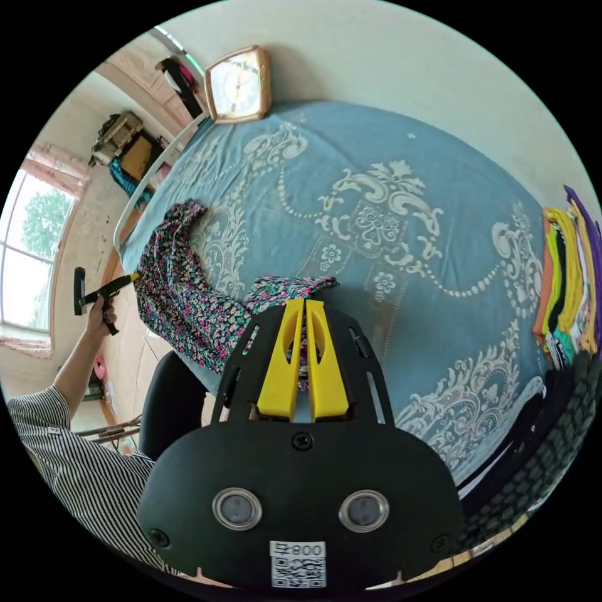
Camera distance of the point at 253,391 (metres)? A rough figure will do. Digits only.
0.06

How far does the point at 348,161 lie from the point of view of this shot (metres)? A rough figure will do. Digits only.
0.29

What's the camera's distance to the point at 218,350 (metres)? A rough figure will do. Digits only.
0.30

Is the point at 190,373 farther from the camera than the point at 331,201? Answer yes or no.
yes

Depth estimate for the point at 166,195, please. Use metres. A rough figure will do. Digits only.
0.45

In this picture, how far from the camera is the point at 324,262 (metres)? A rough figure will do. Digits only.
0.28

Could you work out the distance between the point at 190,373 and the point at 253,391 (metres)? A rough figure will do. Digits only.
0.40

